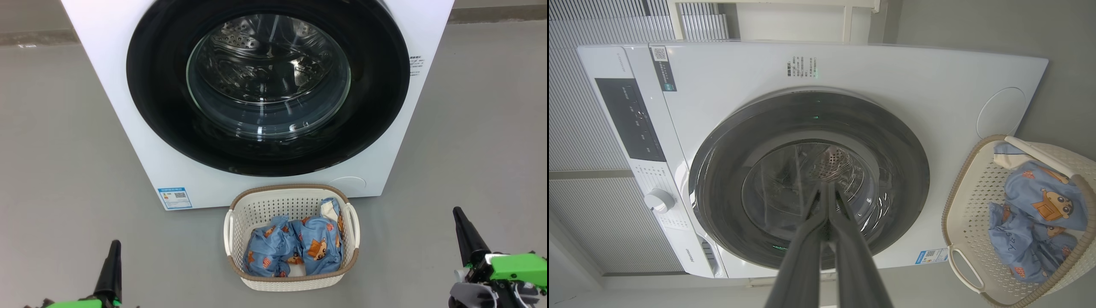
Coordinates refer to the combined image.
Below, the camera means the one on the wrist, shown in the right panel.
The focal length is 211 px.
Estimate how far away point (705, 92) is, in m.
0.338
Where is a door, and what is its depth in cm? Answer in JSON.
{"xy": [728, 141], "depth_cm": 33.1}
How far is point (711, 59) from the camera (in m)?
0.316
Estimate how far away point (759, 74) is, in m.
0.334
